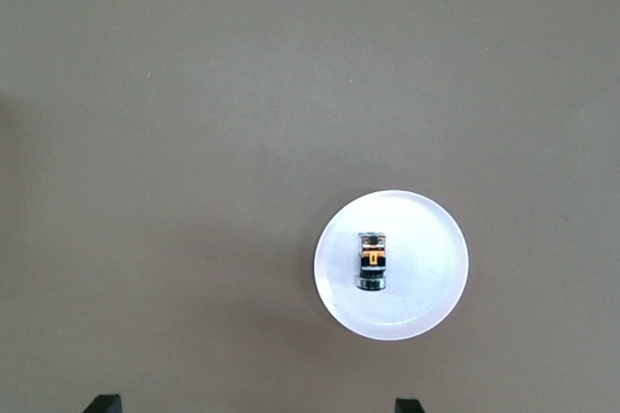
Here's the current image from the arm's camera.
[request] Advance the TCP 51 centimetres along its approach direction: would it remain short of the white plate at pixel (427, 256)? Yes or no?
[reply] no
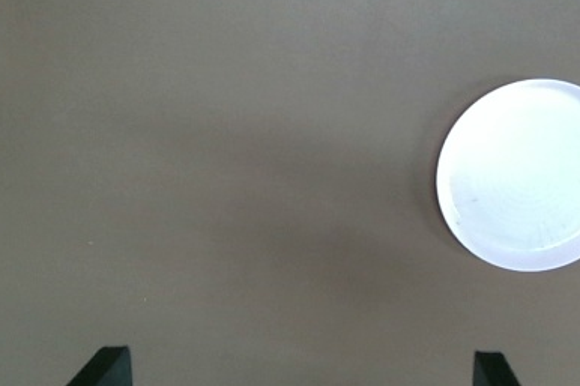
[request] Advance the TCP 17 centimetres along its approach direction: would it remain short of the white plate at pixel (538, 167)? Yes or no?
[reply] yes
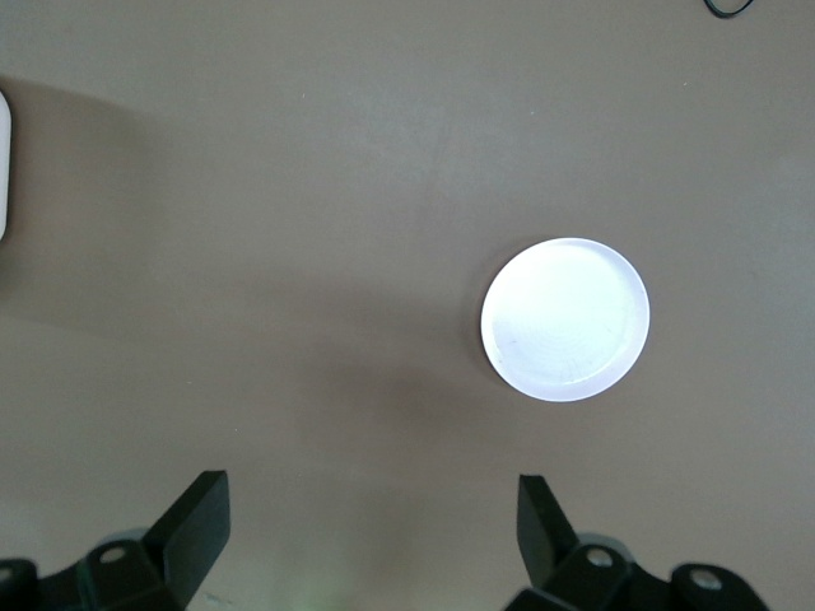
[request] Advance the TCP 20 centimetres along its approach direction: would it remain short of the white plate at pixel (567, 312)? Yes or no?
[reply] yes
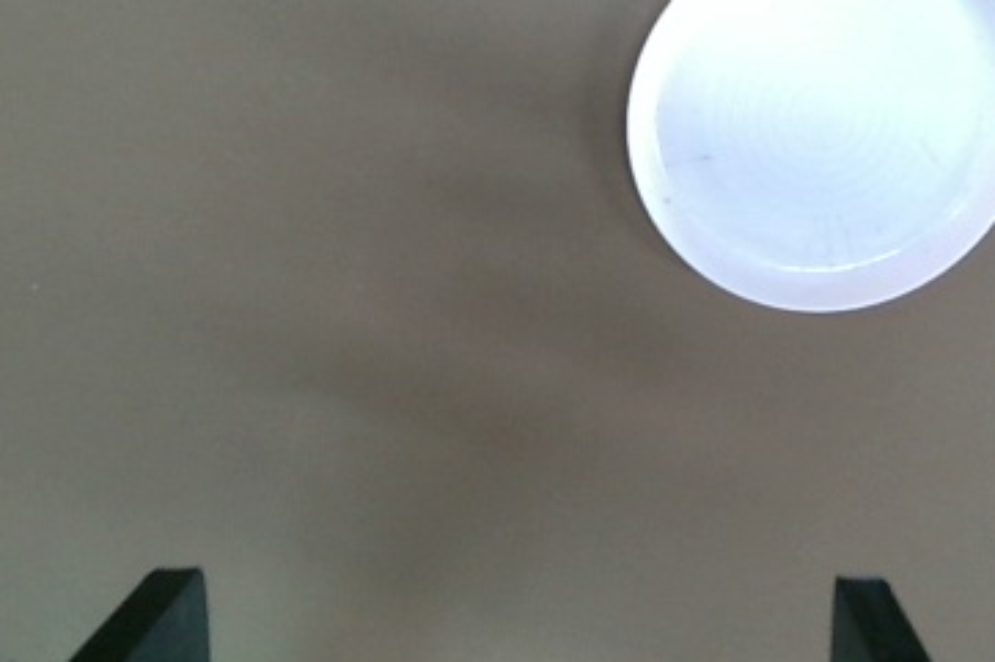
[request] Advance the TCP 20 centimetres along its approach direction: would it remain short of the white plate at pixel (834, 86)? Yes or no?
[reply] yes
